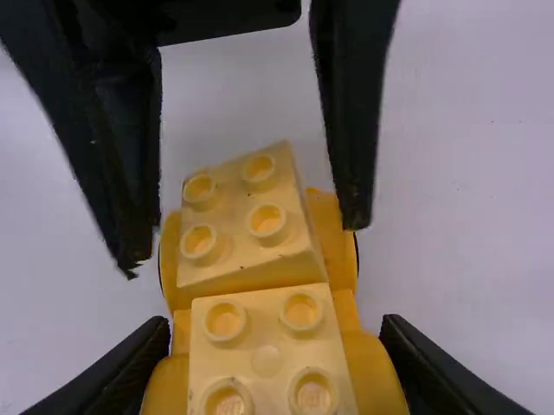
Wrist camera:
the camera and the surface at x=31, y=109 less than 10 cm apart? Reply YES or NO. NO.
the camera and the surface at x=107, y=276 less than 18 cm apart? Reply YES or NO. YES.
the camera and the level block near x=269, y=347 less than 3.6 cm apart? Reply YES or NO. NO.
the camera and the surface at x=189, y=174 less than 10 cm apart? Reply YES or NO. NO.
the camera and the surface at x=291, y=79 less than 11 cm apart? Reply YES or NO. NO.
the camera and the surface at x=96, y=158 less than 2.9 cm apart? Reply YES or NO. NO.
